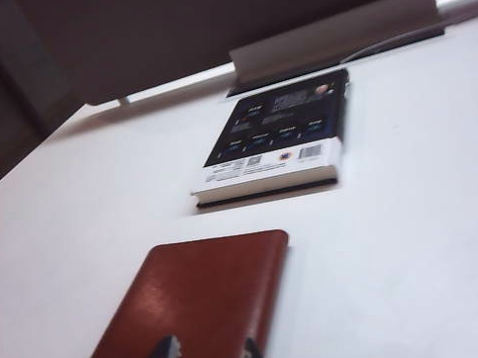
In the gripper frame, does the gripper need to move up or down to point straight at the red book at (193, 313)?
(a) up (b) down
(b) down
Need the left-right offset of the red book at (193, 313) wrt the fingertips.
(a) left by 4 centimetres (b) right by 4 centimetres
(a) left by 4 centimetres
